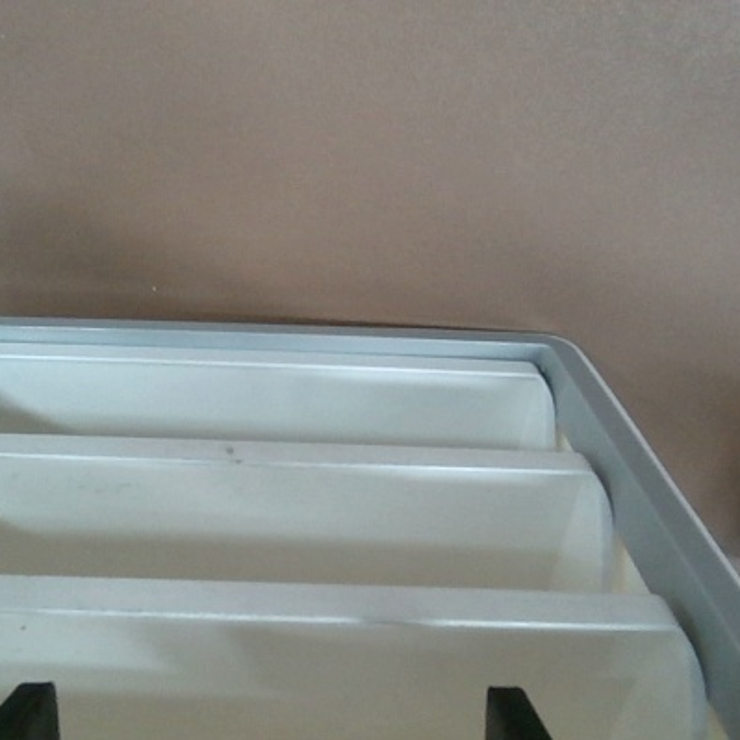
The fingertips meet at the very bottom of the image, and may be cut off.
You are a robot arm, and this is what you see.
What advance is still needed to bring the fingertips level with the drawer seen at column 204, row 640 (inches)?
0.8 inches in the pointing direction.
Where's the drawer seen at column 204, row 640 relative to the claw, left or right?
Confirmed: left.
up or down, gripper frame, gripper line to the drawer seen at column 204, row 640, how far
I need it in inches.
Target offset 0.5 inches up.
